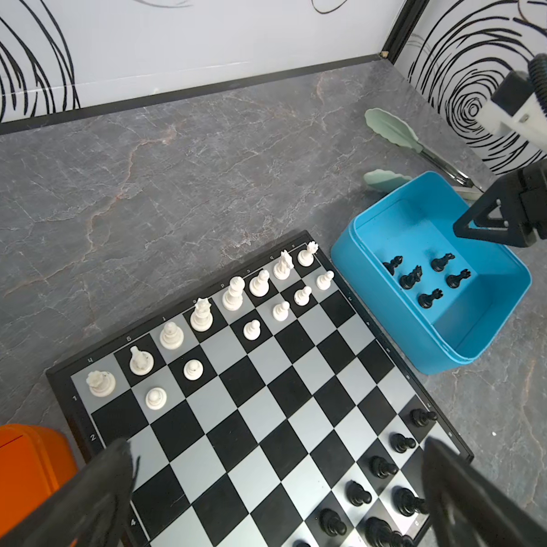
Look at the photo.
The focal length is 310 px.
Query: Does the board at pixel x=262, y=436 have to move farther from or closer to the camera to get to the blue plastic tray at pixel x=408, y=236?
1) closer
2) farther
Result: 2
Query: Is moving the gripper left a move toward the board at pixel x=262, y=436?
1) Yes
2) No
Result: 1
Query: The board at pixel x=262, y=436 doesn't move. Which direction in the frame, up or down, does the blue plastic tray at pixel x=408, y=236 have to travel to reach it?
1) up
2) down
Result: 2
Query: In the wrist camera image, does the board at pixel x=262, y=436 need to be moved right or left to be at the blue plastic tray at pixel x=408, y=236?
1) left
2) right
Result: 2
